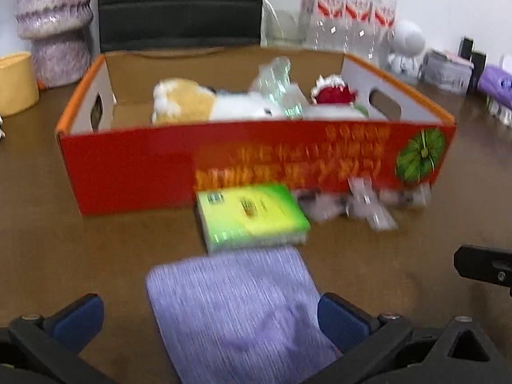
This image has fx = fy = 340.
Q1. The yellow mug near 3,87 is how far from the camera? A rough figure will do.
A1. About 39cm from the camera.

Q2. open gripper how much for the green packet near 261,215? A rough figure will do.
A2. I'd estimate 7cm.

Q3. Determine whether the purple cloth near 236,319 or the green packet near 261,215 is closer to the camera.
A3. The nearer one is the purple cloth.

